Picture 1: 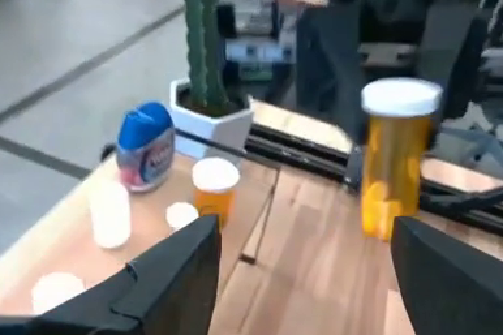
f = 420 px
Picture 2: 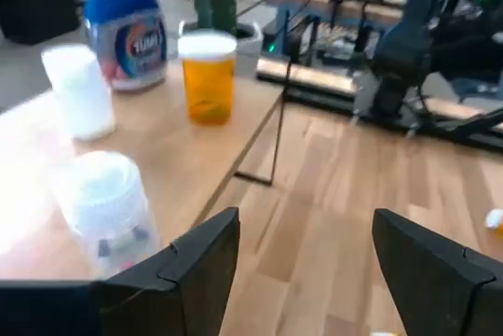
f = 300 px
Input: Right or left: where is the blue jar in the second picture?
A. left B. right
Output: A. left
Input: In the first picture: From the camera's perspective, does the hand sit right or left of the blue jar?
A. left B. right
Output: B. right
